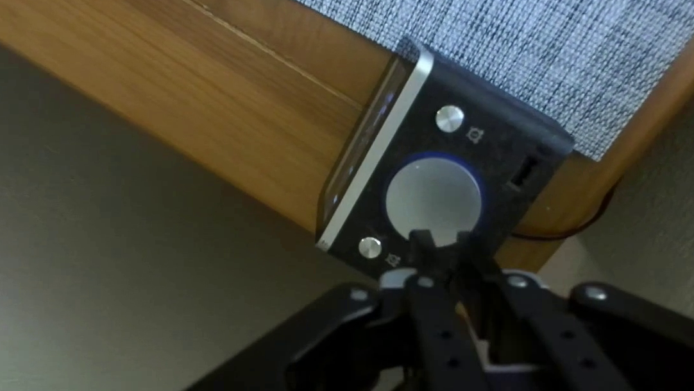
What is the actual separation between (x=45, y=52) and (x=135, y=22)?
62 mm

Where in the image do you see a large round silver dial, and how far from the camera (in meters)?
(431, 196), 0.185 meters

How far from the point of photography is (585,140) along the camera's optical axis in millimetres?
229

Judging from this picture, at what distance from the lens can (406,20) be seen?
0.231 metres

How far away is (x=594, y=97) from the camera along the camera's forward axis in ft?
0.730

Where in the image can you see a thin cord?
(562, 235)

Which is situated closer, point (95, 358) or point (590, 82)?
point (590, 82)

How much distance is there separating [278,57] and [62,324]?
10.66 inches

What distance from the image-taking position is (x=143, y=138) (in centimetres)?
30.1

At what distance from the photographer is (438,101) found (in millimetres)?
175

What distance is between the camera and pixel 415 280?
0.419 ft

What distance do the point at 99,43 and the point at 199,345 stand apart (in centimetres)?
21.5

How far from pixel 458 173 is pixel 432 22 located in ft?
0.295

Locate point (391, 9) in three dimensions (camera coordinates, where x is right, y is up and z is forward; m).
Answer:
(0.022, 0.090, 0.231)

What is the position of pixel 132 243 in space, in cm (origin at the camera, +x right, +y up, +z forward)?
(-15.0, -3.4, 33.3)

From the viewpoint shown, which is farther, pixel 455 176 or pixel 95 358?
pixel 95 358

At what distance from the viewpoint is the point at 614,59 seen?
216 millimetres

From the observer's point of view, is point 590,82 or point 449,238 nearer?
point 449,238

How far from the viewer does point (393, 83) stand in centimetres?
19.6
